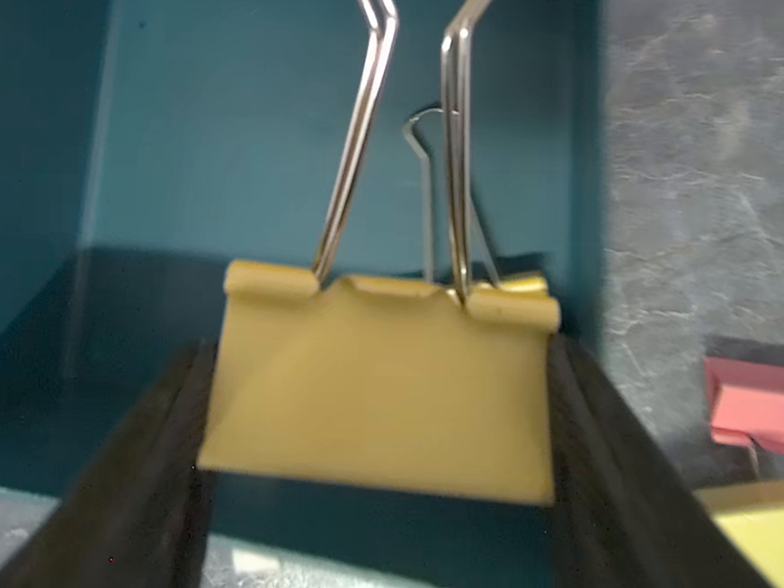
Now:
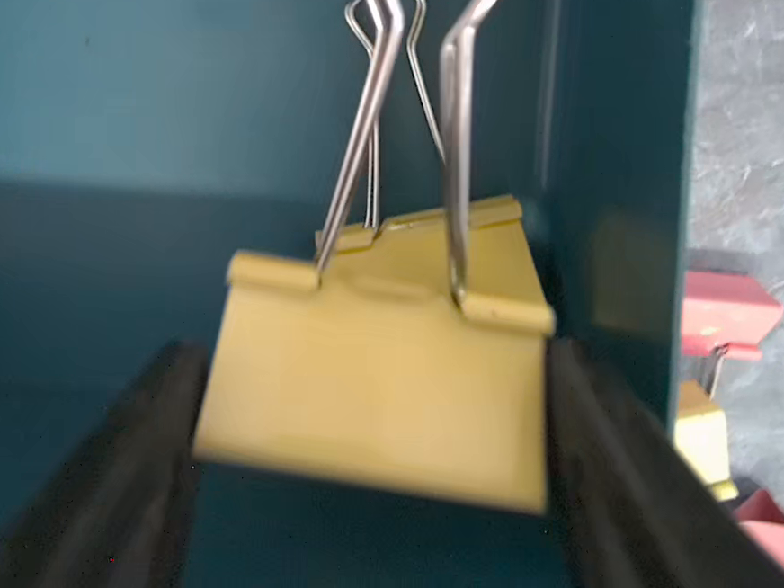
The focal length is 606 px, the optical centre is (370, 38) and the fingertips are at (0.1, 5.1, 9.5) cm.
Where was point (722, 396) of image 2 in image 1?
out of view
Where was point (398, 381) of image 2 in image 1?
[399, 372]
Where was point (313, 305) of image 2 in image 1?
[313, 308]
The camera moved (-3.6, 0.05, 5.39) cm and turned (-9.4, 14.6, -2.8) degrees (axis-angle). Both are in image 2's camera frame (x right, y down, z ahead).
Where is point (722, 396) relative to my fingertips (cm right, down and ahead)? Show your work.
Match in image 1: out of view, so can't triangulate
Depth ≈ 23.1 cm
Right of the camera ≈ 13.4 cm
Down from the camera ≈ 12.8 cm
Offset = (right, down, depth) − fingertips = (13.4, 12.8, 23.1) − (0.1, 5.1, 9.5) = (13.3, 7.7, 13.6) cm
Would the fingertips close on that exact spot? no
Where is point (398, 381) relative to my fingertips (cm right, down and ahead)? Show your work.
Match in image 1: (399, 372)
Lens distortion: small
Corrected for the turn = (399, 372) rotated by (9.4, -14.6, 2.8) degrees = (233, 255)
Parallax in x = 233 − 398 = -165 px
Pixels from centre = 233 − 370 = -137 px
Depth = (focal length × move right − pixels from centre × move ahead) ÷ parallax = (606 × (-3.6) − (-137) × 5.39) ÷ (-165) = (-2181.6 − (-738.43)) ÷ (-165) = -1443.17 ÷ (-165) = 8.7 cm
Right of the camera ≈ 0.4 cm
Down from the camera ≈ 4.6 cm
Offset = (right, down, depth) − fingertips = (0.4, 4.6, 8.7) − (0.1, 5.1, 9.5) = (0.3, -0.5, -0.8) cm
Would the fingertips close on that exact spot? yes
